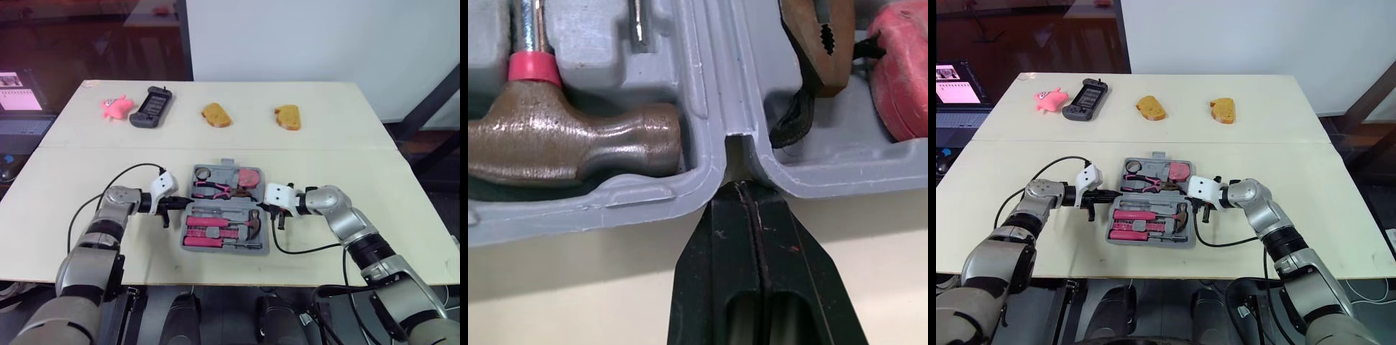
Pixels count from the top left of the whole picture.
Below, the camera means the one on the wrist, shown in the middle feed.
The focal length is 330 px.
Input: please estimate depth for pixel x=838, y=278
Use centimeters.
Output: Depth: 6.0 cm.
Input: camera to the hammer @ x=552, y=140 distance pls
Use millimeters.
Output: The camera is 81 mm from the hammer @ x=552, y=140.
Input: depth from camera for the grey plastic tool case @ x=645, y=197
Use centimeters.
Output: About 7.7 cm from the camera.
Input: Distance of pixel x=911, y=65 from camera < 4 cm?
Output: No
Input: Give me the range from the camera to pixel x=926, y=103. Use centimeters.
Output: Roughly 9.6 cm.
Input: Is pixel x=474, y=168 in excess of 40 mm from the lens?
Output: Yes
